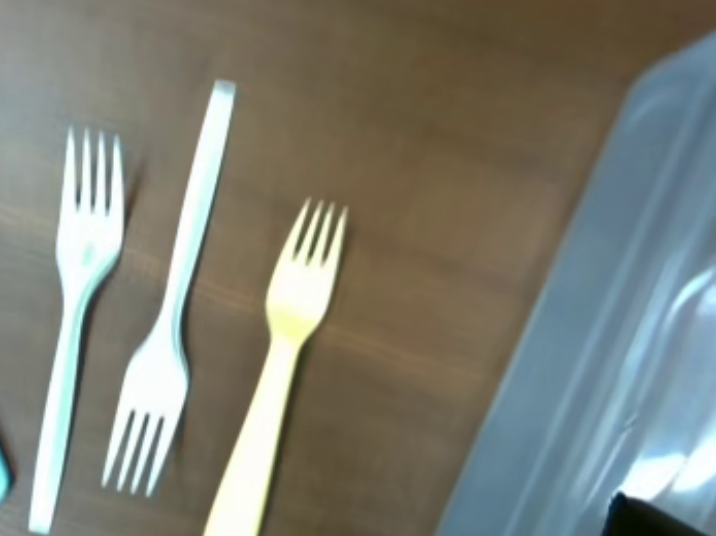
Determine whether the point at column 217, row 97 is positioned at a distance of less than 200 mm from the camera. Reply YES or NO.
NO
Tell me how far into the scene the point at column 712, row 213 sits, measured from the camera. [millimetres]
approximately 310 mm
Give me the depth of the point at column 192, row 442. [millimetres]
approximately 277 mm
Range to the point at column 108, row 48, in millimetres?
approximately 271 mm
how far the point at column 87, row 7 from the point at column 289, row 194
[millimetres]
approximately 114 mm
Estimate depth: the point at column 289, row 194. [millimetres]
approximately 283 mm
